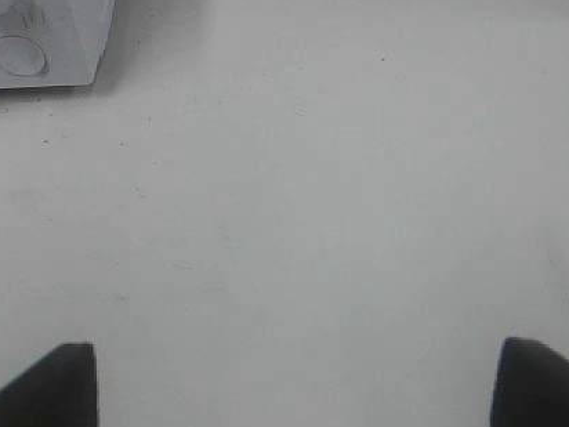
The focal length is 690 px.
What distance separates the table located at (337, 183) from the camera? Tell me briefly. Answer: 46.8 cm.
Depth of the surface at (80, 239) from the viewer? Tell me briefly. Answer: Around 44.6 cm.
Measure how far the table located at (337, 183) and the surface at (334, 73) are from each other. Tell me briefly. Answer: Just about 11.5 cm.
